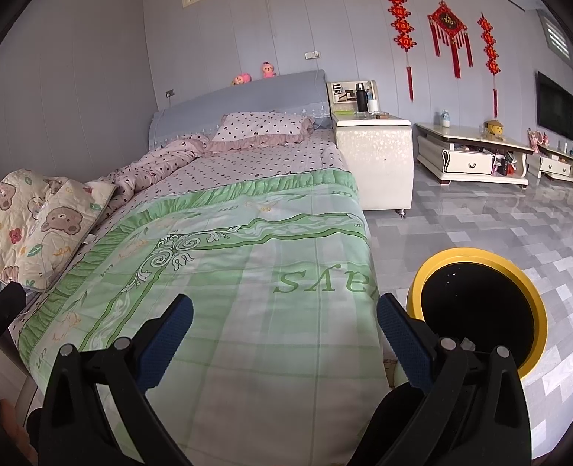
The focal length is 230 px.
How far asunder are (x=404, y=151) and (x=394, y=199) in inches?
12.11

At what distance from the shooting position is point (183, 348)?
0.30m

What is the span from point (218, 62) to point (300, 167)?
6.615ft

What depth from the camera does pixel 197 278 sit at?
44.7cm

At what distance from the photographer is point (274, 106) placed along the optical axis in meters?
1.81

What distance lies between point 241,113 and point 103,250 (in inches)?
63.35

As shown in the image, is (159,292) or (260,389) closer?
(260,389)

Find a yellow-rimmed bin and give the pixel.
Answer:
[534,305]

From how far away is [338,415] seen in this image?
0.19m

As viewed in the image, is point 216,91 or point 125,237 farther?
point 216,91

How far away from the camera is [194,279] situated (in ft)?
1.47

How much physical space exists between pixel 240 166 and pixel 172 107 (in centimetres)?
174.0

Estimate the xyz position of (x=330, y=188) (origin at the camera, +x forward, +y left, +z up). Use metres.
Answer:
(0.688, -0.136, 0.137)

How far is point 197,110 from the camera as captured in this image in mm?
1982

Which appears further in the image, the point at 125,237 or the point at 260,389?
the point at 125,237

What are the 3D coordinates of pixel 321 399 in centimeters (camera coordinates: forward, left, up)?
(21.0, -4.1, -19.1)

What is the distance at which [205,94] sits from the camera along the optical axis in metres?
2.08

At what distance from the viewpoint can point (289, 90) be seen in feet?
5.88

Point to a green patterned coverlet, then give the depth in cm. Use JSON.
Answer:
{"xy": [225, 286], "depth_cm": 41.1}
